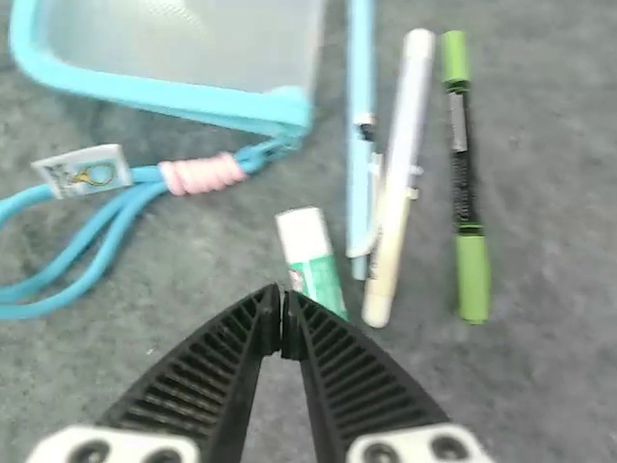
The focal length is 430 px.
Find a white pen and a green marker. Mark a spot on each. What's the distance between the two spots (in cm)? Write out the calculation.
White pen: at (397, 174), depth ~ 20.3 cm
Green marker: at (461, 174), depth ~ 20.9 cm
Gap in the image plane ~ 3.1 cm
Depth gap = 20.9 - 20.3 = 0.6 cm
Straight-line distance = sqrt(gap in the image plane**2 + depth gap**2) = sqrt(3.1**2 + 0.6**2) = 3.2 cm
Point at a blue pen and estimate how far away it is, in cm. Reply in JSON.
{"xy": [361, 126], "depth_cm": 20.5}
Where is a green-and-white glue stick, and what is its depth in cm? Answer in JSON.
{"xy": [313, 259], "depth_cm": 18.8}
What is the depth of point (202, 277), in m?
0.197
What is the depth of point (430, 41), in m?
0.215
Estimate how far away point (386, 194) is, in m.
0.203
